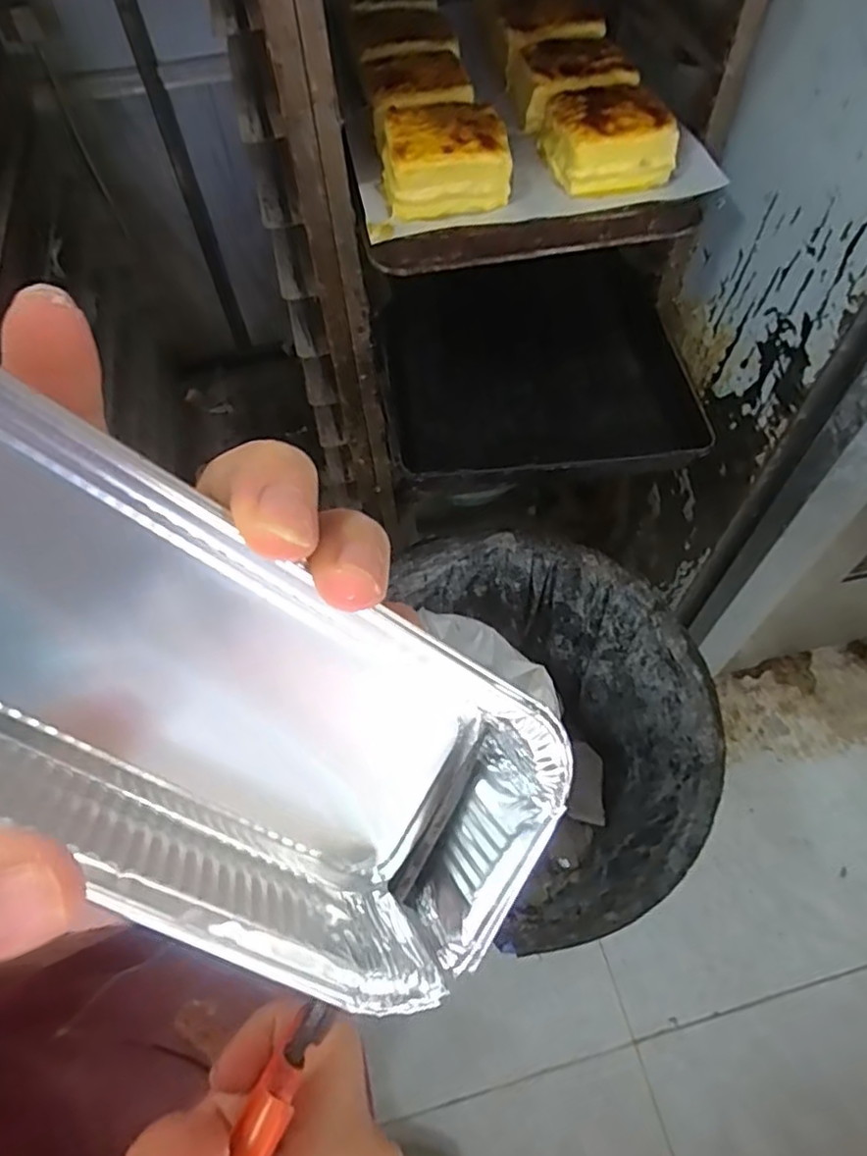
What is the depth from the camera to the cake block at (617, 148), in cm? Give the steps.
Edges: (537, 141), (679, 141)
Physical span parallel to the image plane ≈ 15.8 cm
Span in pixels = 679 - 537 = 142 px
Focal length ≈ 650 px
Distance from the camera = focal length * physical span / span in pixels = 650 * 15.8 / 142 = 72.3 cm
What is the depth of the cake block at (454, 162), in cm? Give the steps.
Edges: (381, 162), (513, 162)
Physical span parallel to the image plane ≈ 14.3 cm
Span in pixels = 513 - 381 = 132 px
Distance from the camera = focal length * physical span / span in pixels = 650 * 14.3 / 132 = 70.4 cm
